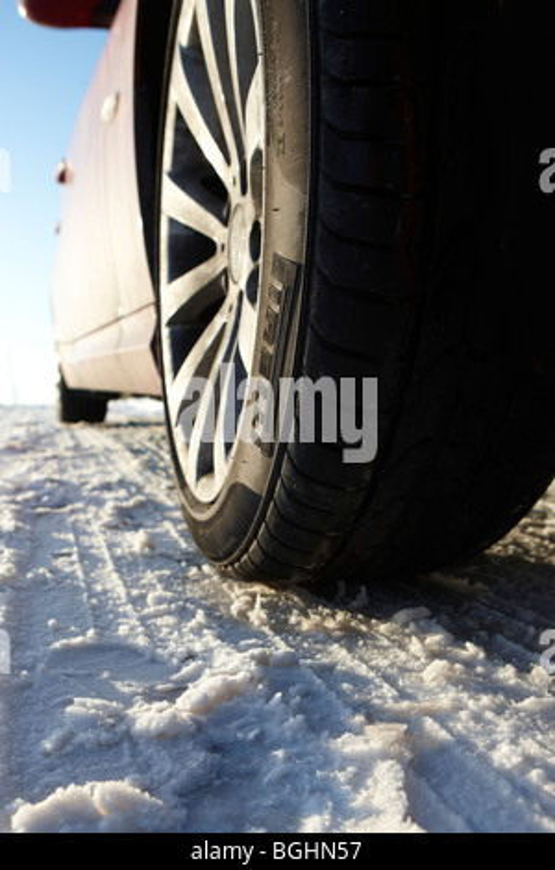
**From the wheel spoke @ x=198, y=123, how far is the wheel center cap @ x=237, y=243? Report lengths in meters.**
Somewhere around 0.139 meters.

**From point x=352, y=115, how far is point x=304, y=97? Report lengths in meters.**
Somewhere around 0.044 meters.

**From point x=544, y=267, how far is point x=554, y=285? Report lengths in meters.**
Somewhere around 0.015 meters.

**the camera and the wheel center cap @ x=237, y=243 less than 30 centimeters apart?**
No.

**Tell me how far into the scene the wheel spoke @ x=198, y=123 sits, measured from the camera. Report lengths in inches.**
Roughly 34.0 inches from the viewpoint.

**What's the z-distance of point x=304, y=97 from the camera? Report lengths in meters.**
Maybe 0.618 meters.

